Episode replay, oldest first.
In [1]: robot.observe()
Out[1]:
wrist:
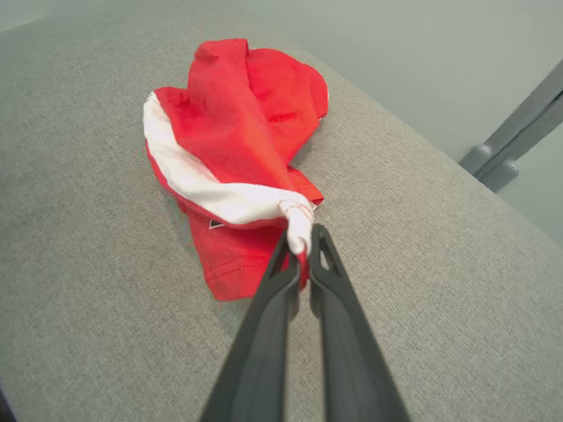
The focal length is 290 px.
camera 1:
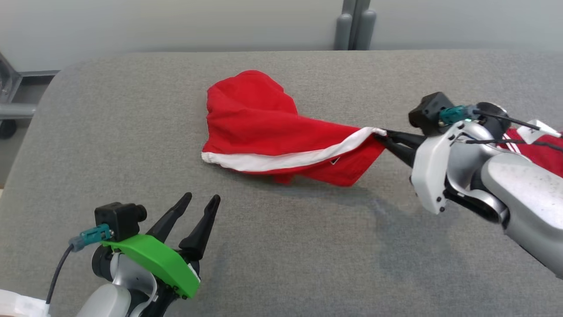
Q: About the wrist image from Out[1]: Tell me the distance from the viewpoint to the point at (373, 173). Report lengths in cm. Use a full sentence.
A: The depth of the point at (373, 173) is 29.3 centimeters.
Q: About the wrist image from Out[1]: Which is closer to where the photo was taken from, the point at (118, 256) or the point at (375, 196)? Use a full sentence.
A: Weighing the point at (118, 256) against the point at (375, 196) for camera distance, the nearer is the point at (118, 256).
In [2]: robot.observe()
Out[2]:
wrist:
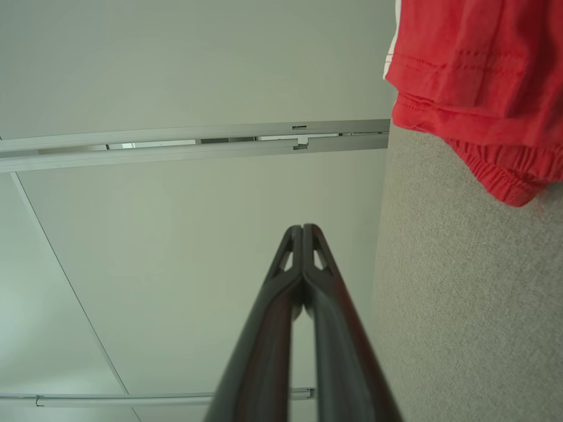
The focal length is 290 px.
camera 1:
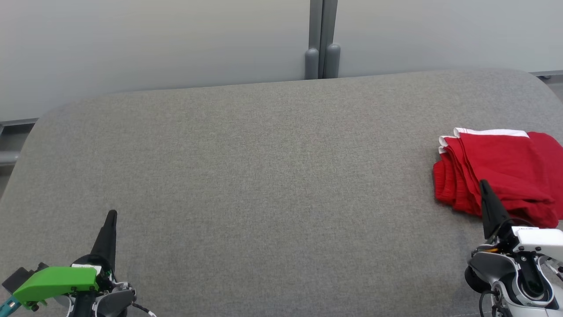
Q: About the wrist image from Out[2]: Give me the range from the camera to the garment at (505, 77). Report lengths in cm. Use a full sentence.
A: From the lens, the garment at (505, 77) is about 10.3 centimeters away.
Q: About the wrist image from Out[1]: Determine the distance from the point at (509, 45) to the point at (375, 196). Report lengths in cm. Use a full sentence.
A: The real-world distance between the point at (509, 45) and the point at (375, 196) is approximately 36.9 centimeters.
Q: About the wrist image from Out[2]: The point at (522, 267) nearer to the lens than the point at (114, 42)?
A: yes
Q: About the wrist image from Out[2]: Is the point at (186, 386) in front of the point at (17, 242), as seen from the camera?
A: no
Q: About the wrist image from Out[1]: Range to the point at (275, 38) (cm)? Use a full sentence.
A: The point at (275, 38) sits 39.8 centimeters from the camera.
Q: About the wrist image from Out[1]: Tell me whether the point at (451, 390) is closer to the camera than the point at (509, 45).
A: yes
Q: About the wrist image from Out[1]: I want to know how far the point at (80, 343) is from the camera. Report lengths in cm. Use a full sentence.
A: The distance from the camera to the point at (80, 343) is 20.5 centimeters.
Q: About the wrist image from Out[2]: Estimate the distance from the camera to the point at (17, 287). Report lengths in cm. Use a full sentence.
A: The distance from the camera to the point at (17, 287) is 84.7 centimeters.
